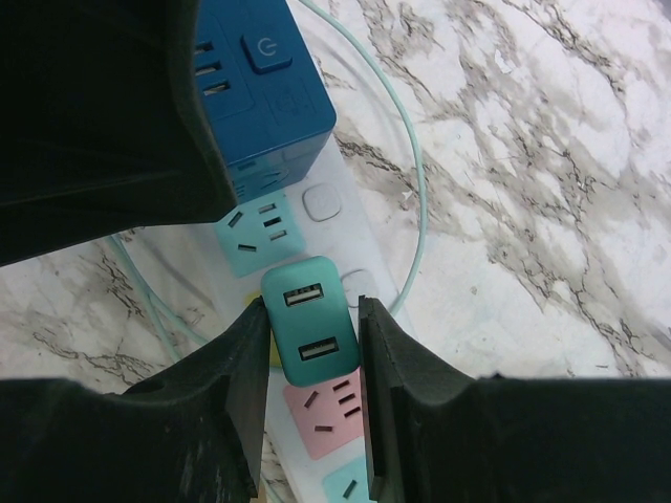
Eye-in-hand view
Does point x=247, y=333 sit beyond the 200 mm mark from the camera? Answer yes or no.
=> no
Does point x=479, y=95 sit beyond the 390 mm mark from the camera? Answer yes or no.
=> no
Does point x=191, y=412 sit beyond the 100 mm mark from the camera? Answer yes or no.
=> no
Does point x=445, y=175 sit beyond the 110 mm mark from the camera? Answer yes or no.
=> yes
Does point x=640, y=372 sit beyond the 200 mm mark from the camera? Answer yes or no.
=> yes
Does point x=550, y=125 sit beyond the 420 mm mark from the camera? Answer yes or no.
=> no
